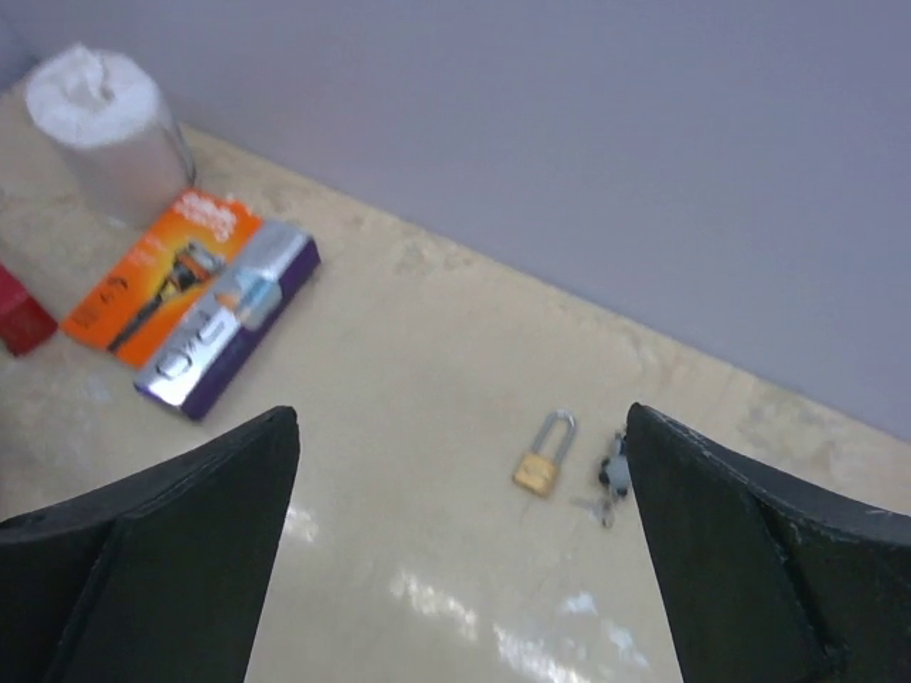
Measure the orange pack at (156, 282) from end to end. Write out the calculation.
Actual size ≈ 17.7 cm
Endpoints: (98, 348), (230, 202)
Apparent size = sqrt((230 - 98)^2 + (348 - 202)^2) = 197 px
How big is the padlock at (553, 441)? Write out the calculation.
Actual size ≈ 7.7 cm
Endpoints: (529, 490), (568, 411)
Apparent size = sqrt((568 - 529)^2 + (490 - 411)^2) = 88 px
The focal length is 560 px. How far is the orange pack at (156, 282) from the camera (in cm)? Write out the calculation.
Depth = focal length * actual size / apparent size = 560 * 17.7 / 197 = 50.3 cm
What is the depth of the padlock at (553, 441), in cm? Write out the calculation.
Depth = focal length * actual size / apparent size = 560 * 7.7 / 88 = 49.0 cm
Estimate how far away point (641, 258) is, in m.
0.462
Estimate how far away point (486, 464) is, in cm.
45.8
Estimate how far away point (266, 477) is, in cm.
12.5
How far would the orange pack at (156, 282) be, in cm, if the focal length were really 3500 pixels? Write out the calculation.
Depth = focal length * actual size / apparent size = 3500 * 17.7 / 197 = 314.5 cm
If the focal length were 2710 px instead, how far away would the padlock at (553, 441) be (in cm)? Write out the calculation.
Depth = focal length * actual size / apparent size = 2710 * 7.7 / 88 = 237.1 cm
